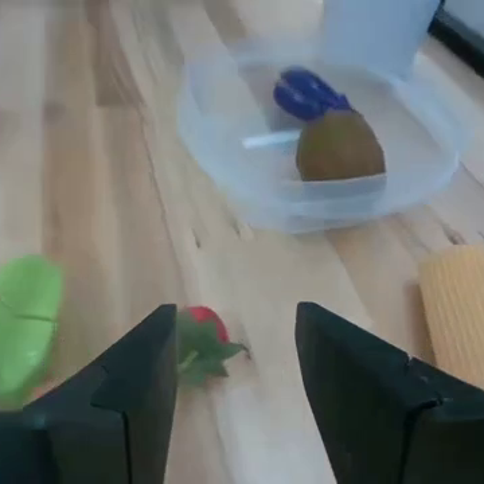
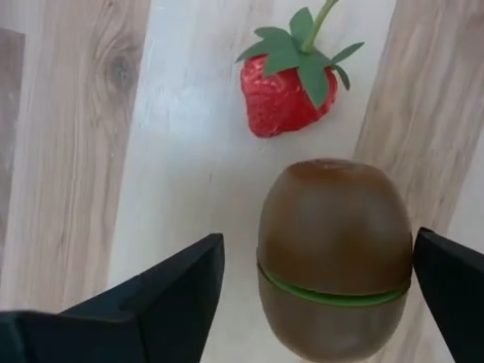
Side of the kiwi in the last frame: right.
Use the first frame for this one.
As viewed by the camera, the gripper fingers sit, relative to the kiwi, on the left.
